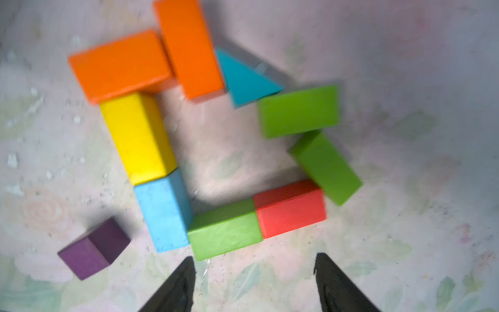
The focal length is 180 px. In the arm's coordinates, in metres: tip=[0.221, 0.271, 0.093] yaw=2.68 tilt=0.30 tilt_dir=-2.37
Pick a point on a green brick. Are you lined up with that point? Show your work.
Green brick: at (224, 230)
Spot straight below the gripper: (244, 206)
Gap right in the image ~ -0.017 m
Gap up in the image ~ -0.017 m
Image right, in the arm's axes = (cos(yaw), sin(yaw)) = (cos(2.68), sin(2.68)) = (-0.895, 0.445)
Image up, in the arm's axes = (-sin(yaw), cos(yaw)) = (-0.445, -0.895)
Move = gap right * image right + gap up * image up = -0.017 * (-0.895, 0.445) + (-0.017) * (-0.445, -0.895) = (0.023, 0.008) m
Target = tip + move = (0.221, 0.271) + (0.023, 0.008) = (0.244, 0.279) m
Distance to move = sqrt(0.023**2 + 0.008**2) = 0.024 m
Lined up (within 0.02 m)? 0.024 >= 0.02, so no
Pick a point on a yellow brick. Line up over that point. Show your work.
Yellow brick: at (132, 116)
Spot straight below the gripper: (244, 206)
Gap right in the image ~ -0.080 m
Gap up in the image ~ 0.073 m
Image right, in the arm's axes = (cos(yaw), sin(yaw)) = (cos(2.68), sin(2.68)) = (-0.895, 0.445)
Image up, in the arm's axes = (-sin(yaw), cos(yaw)) = (-0.445, -0.895)
Move = gap right * image right + gap up * image up = -0.080 * (-0.895, 0.445) + 0.073 * (-0.445, -0.895) = (0.039, -0.101) m
Target = tip + move = (0.221, 0.271) + (0.039, -0.101) = (0.260, 0.170) m
Distance to move = sqrt(0.039**2 + (-0.101)**2) = 0.108 m
Lined up already (within 0.02 m)? 0.108 >= 0.02, so no
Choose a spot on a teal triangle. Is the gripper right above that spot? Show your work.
Teal triangle: at (248, 86)
Spot straight below the gripper: (244, 206)
Gap right in the image ~ 0.003 m
Gap up in the image ~ 0.093 m
Image right, in the arm's axes = (cos(yaw), sin(yaw)) = (cos(2.68), sin(2.68)) = (-0.895, 0.445)
Image up, in the arm's axes = (-sin(yaw), cos(yaw)) = (-0.445, -0.895)
Move = gap right * image right + gap up * image up = 0.003 * (-0.895, 0.445) + 0.093 * (-0.445, -0.895) = (-0.044, -0.082) m
Target = tip + move = (0.221, 0.271) + (-0.044, -0.082) = (0.177, 0.189) m
Distance to move = sqrt((-0.044)**2 + (-0.082)**2) = 0.093 m
Lined up (within 0.02 m)? 0.093 >= 0.02, so no
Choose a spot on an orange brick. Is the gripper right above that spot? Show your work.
Orange brick: at (125, 66)
Spot straight below the gripper: (244, 206)
Gap right in the image ~ -0.080 m
Gap up in the image ~ 0.103 m
Image right, in the arm's axes = (cos(yaw), sin(yaw)) = (cos(2.68), sin(2.68)) = (-0.895, 0.445)
Image up, in the arm's axes = (-sin(yaw), cos(yaw)) = (-0.445, -0.895)
Move = gap right * image right + gap up * image up = -0.080 * (-0.895, 0.445) + 0.103 * (-0.445, -0.895) = (0.026, -0.128) m
Target = tip + move = (0.221, 0.271) + (0.026, -0.128) = (0.247, 0.143) m
Distance to move = sqrt(0.026**2 + (-0.128)**2) = 0.131 m
Lined up (within 0.02 m)? 0.131 >= 0.02, so no
